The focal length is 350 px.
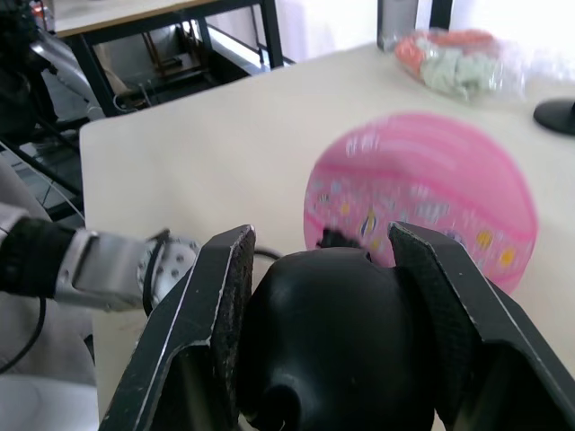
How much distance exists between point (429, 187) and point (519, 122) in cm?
41.9

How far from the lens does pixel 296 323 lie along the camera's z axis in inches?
2.64

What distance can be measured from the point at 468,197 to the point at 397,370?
189 millimetres

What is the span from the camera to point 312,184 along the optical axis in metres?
0.305

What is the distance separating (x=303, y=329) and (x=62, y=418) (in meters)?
0.457

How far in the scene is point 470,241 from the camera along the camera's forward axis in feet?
0.730

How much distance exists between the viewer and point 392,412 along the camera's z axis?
0.060 m

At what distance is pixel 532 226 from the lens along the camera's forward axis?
0.788 ft

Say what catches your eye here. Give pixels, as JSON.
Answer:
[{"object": "small black fitting", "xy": [334, 239]}]

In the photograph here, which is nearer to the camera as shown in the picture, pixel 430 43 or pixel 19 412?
pixel 19 412

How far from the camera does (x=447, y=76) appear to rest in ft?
1.914

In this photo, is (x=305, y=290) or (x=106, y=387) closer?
(x=305, y=290)

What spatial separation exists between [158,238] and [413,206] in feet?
0.650

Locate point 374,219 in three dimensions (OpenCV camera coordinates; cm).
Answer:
(6.2, 0.5, 24.8)

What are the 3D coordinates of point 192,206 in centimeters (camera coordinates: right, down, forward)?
(-12.9, -0.7, 47.7)

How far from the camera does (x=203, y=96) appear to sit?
2.492 ft

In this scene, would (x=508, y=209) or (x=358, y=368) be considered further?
(x=508, y=209)

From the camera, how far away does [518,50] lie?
21.59 inches
